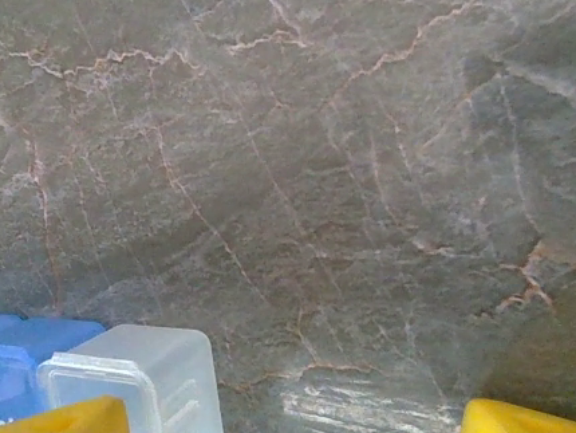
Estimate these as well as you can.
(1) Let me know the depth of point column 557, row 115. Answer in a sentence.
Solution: In this image, the depth of point column 557, row 115 is roughly 0.076 m.
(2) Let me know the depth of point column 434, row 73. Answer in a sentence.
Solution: In this image, the depth of point column 434, row 73 is roughly 0.082 m.
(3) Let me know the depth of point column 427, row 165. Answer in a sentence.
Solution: In this image, the depth of point column 427, row 165 is roughly 0.086 m.
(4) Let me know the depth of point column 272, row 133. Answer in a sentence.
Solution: In this image, the depth of point column 272, row 133 is roughly 0.097 m.
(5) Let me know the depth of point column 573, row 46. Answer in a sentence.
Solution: In this image, the depth of point column 573, row 46 is roughly 0.074 m.
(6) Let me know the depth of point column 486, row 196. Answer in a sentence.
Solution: In this image, the depth of point column 486, row 196 is roughly 0.083 m.
